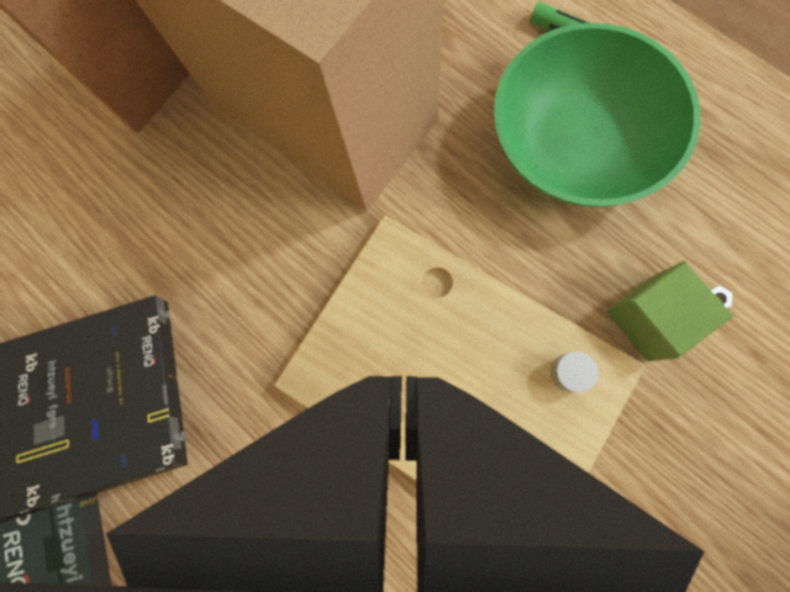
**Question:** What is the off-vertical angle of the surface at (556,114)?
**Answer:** 90°

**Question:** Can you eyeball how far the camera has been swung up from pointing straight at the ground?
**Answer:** 11°

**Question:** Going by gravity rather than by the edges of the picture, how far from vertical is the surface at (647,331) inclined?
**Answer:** 1°

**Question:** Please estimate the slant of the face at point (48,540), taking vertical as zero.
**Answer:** 90°

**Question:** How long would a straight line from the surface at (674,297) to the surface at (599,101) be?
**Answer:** 11.2 centimetres

